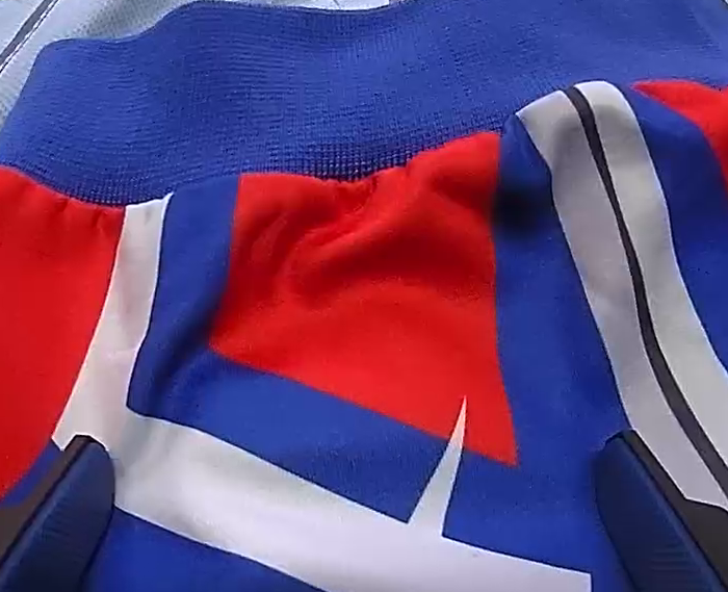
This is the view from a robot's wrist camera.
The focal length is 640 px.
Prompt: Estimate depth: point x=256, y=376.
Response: 12.0 centimeters

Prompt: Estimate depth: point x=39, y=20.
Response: 22.4 centimeters

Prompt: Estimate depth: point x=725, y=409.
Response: 11.5 centimeters

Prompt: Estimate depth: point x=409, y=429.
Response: 11.4 centimeters

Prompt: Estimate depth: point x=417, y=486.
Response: 10.7 centimeters

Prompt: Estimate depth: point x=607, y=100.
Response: 12.8 centimeters

